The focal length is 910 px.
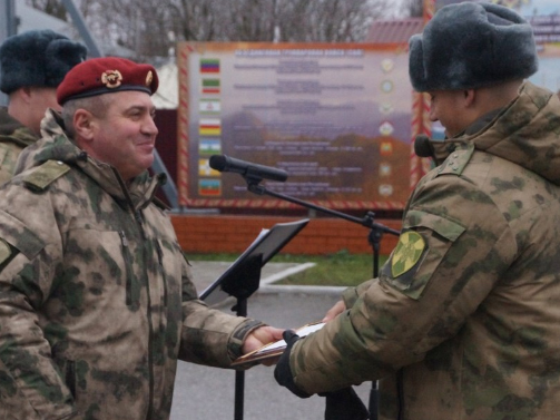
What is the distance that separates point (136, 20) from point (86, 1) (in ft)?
5.15

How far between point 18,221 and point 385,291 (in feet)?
3.13

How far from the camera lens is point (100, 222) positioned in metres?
2.49

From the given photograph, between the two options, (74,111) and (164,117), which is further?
(164,117)

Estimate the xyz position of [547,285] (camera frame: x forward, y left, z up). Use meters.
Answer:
(2.21, -0.65, -0.18)

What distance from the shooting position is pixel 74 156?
8.17ft

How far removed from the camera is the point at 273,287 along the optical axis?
976cm

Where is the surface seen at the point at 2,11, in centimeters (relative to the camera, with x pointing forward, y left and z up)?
(1270, 389, 278)

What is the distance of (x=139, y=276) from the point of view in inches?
100

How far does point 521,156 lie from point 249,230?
402 inches

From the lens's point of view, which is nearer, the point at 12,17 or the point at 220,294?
the point at 220,294

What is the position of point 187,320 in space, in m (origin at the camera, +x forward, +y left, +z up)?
(2.91, 0.30, -0.35)

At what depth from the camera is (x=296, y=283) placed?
1008 centimetres

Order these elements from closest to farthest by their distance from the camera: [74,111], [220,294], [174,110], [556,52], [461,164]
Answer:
[461,164] → [74,111] → [220,294] → [556,52] → [174,110]

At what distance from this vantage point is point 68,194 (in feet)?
8.05

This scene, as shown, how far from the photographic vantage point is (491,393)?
221cm

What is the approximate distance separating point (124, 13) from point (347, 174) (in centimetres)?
1606

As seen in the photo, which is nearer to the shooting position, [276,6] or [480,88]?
[480,88]

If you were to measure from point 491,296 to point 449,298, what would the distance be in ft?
0.40

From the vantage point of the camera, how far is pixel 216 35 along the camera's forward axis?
2607 centimetres

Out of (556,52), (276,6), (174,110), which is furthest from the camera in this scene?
(276,6)

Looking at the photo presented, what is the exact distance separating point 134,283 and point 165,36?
24709 mm

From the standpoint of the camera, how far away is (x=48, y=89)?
3520 millimetres
